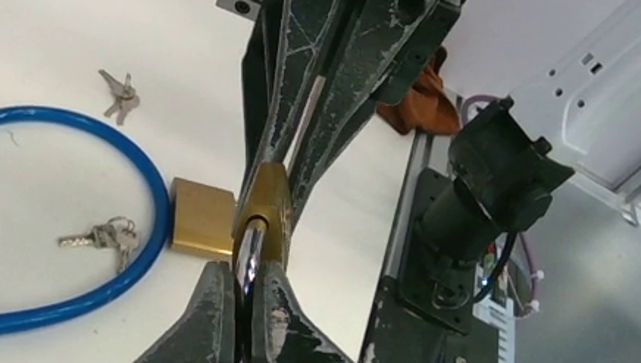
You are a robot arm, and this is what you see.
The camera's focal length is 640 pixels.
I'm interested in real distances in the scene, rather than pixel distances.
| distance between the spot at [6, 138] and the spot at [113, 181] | 3 inches. |
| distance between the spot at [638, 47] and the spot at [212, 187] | 13 inches. |
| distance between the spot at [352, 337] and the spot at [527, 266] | 10 inches. |
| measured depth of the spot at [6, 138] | 18 inches. |
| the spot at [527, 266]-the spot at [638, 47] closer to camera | The spot at [638, 47]. |
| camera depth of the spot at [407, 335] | 20 inches. |
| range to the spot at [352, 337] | 19 inches. |
